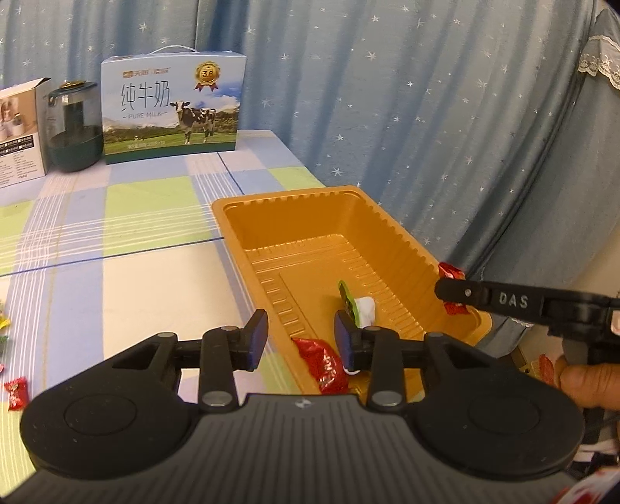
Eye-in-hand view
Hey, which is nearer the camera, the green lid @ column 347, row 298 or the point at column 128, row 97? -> The green lid @ column 347, row 298
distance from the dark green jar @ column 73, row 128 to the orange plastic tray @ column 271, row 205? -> 43.5 centimetres
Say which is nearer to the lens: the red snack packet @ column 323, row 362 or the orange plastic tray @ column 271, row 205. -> The red snack packet
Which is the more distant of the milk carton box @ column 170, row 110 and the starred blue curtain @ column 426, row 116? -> The starred blue curtain
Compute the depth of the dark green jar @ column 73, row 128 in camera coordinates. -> 38.9 centimetres
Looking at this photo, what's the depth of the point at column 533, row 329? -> 97.0 centimetres
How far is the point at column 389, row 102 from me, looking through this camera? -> 75.6 centimetres
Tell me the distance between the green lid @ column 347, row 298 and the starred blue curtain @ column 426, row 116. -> 80.8 centimetres
